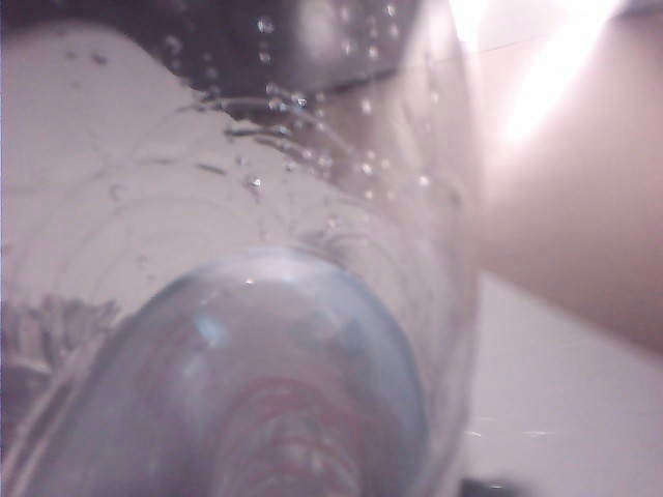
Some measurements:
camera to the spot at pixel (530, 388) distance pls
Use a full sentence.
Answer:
Measured from the camera, the spot at pixel (530, 388) is 30.7 centimetres away.
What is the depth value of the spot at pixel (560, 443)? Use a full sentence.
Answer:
The spot at pixel (560, 443) is at a depth of 28.4 centimetres.
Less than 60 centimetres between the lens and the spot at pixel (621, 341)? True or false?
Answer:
true
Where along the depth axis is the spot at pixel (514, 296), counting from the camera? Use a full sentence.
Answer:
Looking through the camera, the spot at pixel (514, 296) is about 36.0 centimetres away.
